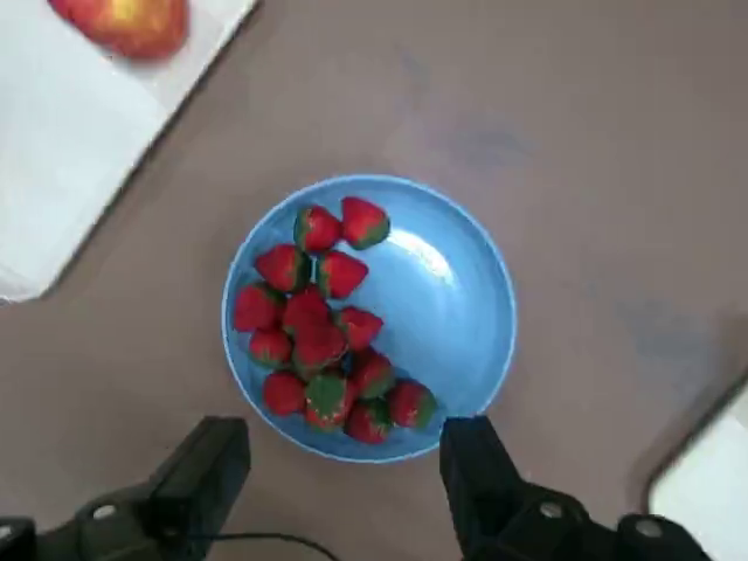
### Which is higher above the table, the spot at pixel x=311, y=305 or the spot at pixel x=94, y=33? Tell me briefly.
The one that's higher is the spot at pixel x=94, y=33.

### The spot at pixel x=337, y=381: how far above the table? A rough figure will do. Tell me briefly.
Relative to the table, the height of the spot at pixel x=337, y=381 is 48 mm.

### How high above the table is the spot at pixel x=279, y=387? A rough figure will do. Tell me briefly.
Relative to the table, the height of the spot at pixel x=279, y=387 is 29 mm.

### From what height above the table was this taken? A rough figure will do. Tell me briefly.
The camera is 321 mm above the table.

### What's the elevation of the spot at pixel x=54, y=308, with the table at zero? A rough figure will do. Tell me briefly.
The spot at pixel x=54, y=308 is 0 mm above the table.

